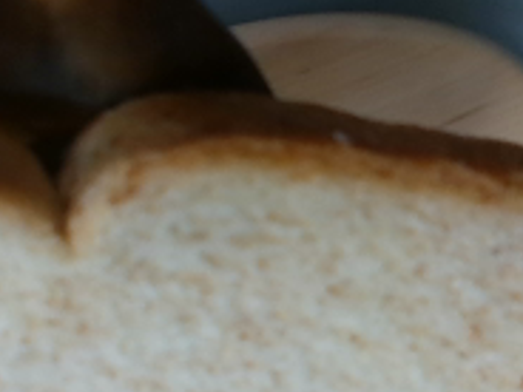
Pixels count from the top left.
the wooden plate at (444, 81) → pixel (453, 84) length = 2 mm
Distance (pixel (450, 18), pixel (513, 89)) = 20 mm
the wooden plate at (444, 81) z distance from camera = 169 mm
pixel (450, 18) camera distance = 179 mm
